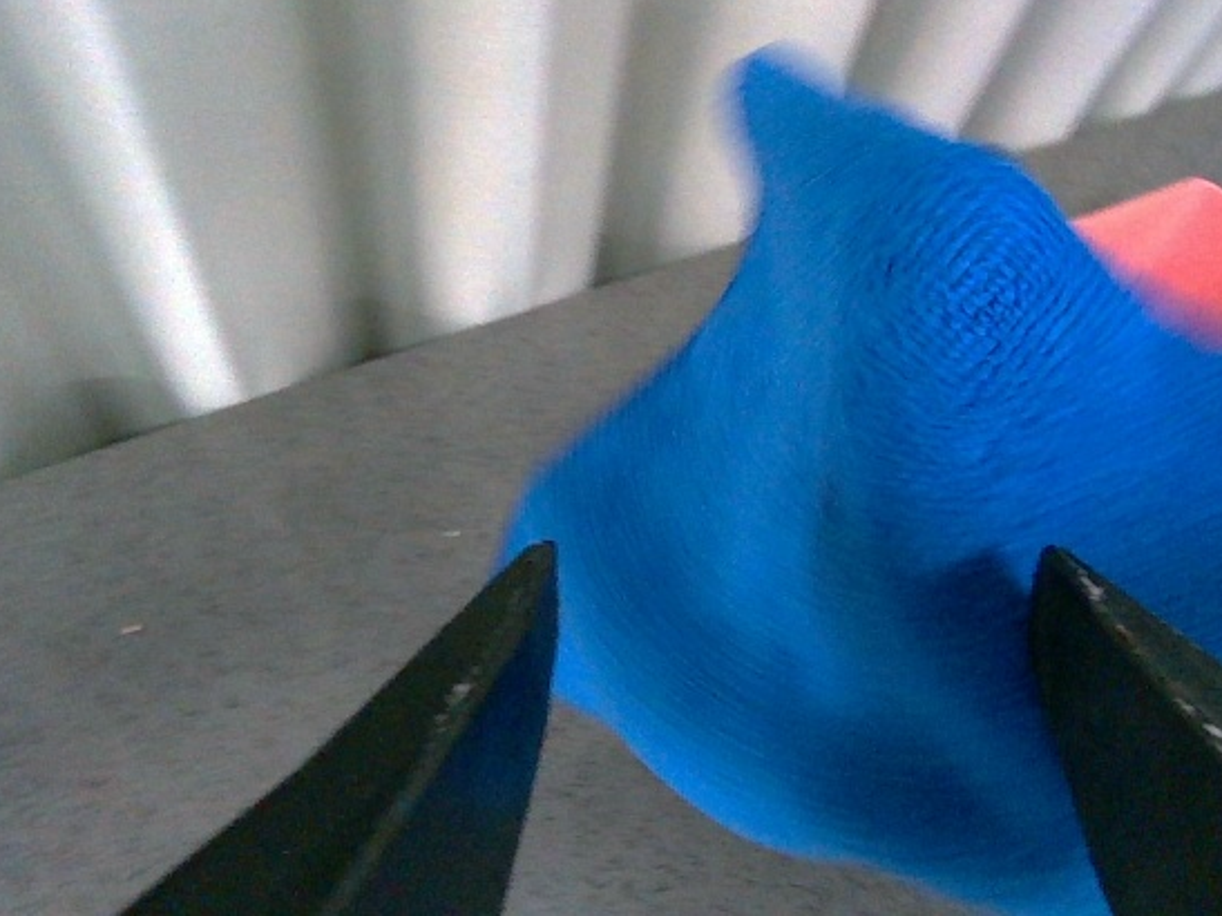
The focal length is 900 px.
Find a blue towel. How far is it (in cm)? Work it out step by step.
Position in the image: (921, 396)
Edge pixels: (867, 860), (1134, 299)
Size in the image = √((1134 - 867)² + (860 - 299)²) = 621 px
Actual size ≈ 7.6 cm
Distance from the camera = focal length × actual size / size in the image = 900 × 7.6 / 621 = 11.0 cm
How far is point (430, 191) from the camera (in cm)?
44.8
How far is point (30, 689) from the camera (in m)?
0.355
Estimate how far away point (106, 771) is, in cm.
34.2
